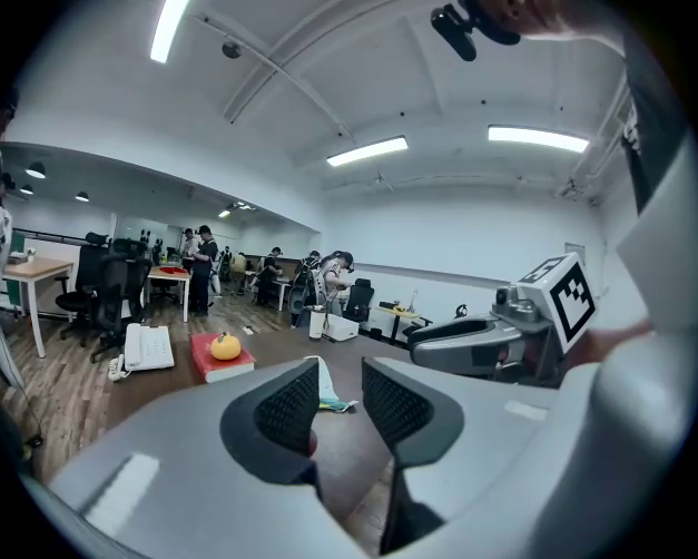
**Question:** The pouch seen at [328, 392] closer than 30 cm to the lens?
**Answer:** No

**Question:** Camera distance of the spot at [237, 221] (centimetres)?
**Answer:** 544.2

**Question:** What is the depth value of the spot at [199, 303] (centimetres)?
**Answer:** 252.4

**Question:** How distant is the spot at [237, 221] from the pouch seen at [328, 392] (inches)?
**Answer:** 275.5

